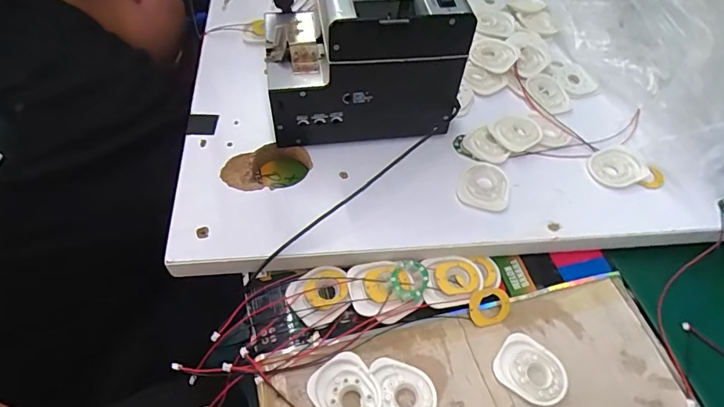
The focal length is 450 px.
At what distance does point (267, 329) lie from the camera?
0.382 metres

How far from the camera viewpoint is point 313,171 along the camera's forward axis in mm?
461

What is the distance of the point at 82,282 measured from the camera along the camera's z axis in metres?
0.506

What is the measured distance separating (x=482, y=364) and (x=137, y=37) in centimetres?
65.5

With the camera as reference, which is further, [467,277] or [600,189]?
[600,189]

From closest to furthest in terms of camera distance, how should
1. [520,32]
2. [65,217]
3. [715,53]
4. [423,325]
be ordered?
[423,325]
[715,53]
[65,217]
[520,32]

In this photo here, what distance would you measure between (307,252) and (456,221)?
146mm

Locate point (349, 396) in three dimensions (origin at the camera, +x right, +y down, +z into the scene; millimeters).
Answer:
(-10, 154, 359)

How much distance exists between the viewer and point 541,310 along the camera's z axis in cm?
41.2

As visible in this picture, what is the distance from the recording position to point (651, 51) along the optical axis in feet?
1.807

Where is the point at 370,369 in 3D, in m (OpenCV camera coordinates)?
(0.007, 0.135, 0.367)

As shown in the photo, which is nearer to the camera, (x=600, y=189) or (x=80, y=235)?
(x=600, y=189)

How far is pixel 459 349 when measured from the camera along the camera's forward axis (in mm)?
390

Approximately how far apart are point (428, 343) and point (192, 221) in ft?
0.787

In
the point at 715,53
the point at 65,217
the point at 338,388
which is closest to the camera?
the point at 338,388

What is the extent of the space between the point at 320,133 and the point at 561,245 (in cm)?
26.0

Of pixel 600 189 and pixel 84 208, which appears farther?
pixel 84 208

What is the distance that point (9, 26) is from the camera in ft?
1.855

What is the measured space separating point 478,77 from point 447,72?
0.154 meters

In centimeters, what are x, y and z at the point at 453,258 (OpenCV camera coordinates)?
(8.6, 5.2, 42.2)

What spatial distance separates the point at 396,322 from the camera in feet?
1.294

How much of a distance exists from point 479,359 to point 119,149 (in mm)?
434

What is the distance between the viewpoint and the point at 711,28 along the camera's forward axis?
17.72 inches
